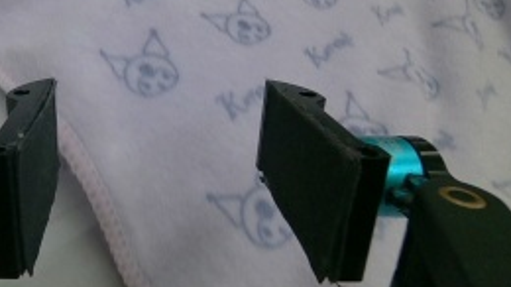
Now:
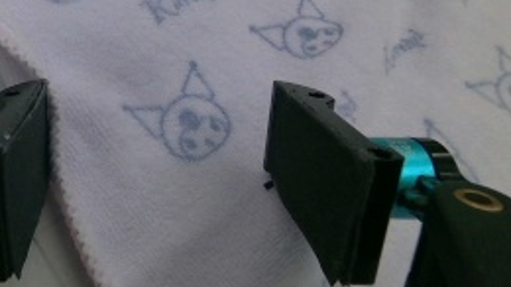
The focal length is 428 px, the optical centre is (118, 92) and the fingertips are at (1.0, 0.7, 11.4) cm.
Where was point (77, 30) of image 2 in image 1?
[164, 122]
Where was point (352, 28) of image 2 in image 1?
[394, 128]
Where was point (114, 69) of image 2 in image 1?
[199, 159]
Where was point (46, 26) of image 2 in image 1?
[137, 118]
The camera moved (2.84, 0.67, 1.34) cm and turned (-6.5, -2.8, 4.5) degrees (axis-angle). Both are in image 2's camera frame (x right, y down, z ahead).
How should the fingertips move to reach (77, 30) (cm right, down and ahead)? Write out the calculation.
Match in image 1: (164, 122)
Lens distortion: small
Corrected for the turn = (164, 122) rotated by (6.5, 2.8, -4.5) degrees = (186, 69)
Parallax in x = 186 - 77 = 109 px
Pixels from centre = 186 - 118 = 68 px
Depth = (focal length * move right - pixels from centre * move ahead) / parallax = (428 * 2.84 - 68 * 1.34) / 109 = (1215.52 - 91.12) / 109 = 1124.4 / 109 = 10.3 cm
Right of the camera = (x - centre x) * depth / focal length = (77 - 118) * 10.3 / 428 = -1.0 cm
Down from the camera = (y - centre y) * depth / focal length = (30 - 92) * 10.3 / 428 = -1.5 cm
From the fingertips = (right, down, depth) - fingertips = (-1.0, -1.5, 10.3) - (1.0, 0.7, 11.4) = (-2.0, -2.2, -1.1) cm
Between the fingers? no
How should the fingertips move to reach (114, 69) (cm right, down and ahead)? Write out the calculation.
Match in image 1: (199, 159)
Lens distortion: small
Corrected for the turn = (199, 159) rotated by (6.5, 2.8, -4.5) degrees = (223, 103)
Parallax in x = 223 - 114 = 109 px
Pixels from centre = 223 - 118 = 105 px
Depth = (focal length * move right - pixels from centre * move ahead) / parallax = (428 * 2.84 - 105 * 1.34) / 109 = (1215.52 - 140.7) / 109 = 1074.82 / 109 = 9.9 cm
Right of the camera = (x - centre x) * depth / focal length = (114 - 118) * 9.9 / 428 = -0.1 cm
Down from the camera = (y - centre y) * depth / focal length = (69 - 92) * 9.9 / 428 = -0.5 cm
From the fingertips = (right, down, depth) - fingertips = (-0.1, -0.5, 9.9) - (1.0, 0.7, 11.4) = (-1.1, -1.2, -1.5) cm
Between the fingers? maybe
